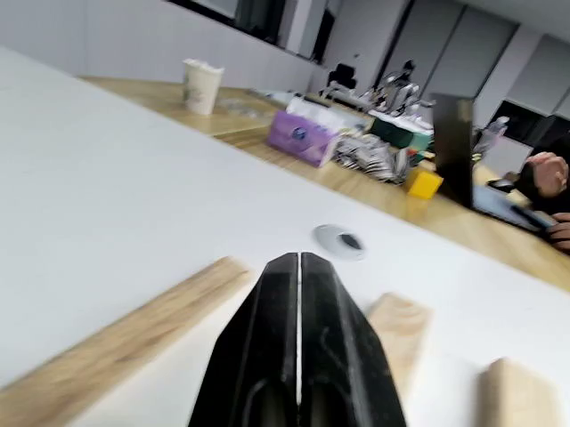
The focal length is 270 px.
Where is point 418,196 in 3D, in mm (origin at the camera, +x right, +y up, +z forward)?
(269, 80, 579)

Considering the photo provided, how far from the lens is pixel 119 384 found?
12.3cm

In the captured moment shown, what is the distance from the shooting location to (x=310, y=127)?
51.6cm

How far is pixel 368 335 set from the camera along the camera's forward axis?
0.063 meters

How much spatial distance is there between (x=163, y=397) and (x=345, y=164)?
0.567m

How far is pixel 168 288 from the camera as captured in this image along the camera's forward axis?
0.578ft

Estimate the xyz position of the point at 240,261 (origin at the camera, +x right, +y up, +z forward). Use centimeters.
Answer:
(-4.2, -2.3, 22.0)

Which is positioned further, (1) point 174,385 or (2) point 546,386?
(2) point 546,386

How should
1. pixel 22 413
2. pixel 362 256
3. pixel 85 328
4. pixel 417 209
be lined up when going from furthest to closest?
1. pixel 417 209
2. pixel 362 256
3. pixel 85 328
4. pixel 22 413

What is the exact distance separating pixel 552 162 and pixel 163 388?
964 millimetres

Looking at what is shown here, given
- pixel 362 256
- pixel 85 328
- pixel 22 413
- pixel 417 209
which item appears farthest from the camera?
pixel 417 209

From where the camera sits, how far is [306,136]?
521 mm

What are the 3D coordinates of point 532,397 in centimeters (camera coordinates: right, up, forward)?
(15.1, -10.3, 16.7)

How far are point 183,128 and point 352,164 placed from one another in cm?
36.1

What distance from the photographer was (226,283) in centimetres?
18.6

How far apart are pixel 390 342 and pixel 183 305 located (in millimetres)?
130

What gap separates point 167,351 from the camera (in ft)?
0.471

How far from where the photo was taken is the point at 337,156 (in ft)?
2.056

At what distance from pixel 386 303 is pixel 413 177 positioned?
45.0 cm

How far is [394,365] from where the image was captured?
6.18 inches

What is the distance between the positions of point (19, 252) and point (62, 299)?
0.050 meters

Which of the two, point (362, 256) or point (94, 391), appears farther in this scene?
point (362, 256)

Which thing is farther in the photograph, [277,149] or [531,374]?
[277,149]
